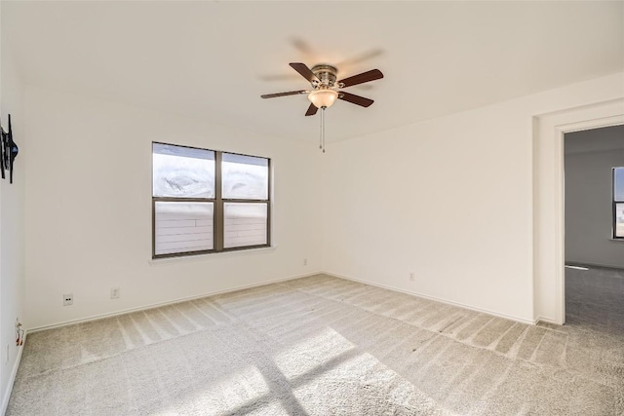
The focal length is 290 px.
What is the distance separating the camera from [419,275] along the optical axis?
4.21 meters

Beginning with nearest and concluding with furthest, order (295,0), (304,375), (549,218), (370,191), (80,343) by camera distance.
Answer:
(295,0) → (304,375) → (80,343) → (549,218) → (370,191)

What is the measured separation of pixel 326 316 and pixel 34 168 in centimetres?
349

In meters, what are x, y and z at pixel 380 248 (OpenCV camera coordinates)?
(1.12, 0.67, 4.73)

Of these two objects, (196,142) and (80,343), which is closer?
(80,343)

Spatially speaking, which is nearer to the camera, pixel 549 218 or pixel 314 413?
pixel 314 413

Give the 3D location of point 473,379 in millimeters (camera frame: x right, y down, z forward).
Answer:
(1214, 1291, 2180)

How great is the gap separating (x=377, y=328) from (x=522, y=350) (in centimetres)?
128

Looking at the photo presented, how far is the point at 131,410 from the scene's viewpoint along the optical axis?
186 centimetres

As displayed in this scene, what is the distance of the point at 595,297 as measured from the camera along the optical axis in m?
4.09

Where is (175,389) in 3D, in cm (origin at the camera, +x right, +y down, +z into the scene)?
(-98, 130, 208)

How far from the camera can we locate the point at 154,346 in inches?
106

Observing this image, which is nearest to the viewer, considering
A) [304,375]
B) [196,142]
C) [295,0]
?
[295,0]

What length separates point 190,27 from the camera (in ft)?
6.70

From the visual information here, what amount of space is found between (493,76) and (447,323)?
2.60 m

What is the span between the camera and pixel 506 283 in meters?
3.40

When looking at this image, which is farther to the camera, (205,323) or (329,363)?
(205,323)

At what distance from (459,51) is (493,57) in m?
0.35

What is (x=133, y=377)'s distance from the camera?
221 centimetres

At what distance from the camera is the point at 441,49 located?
2.30 meters

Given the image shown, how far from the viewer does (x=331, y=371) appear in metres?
2.29

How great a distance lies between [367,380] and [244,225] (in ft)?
10.4

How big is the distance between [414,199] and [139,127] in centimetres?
382
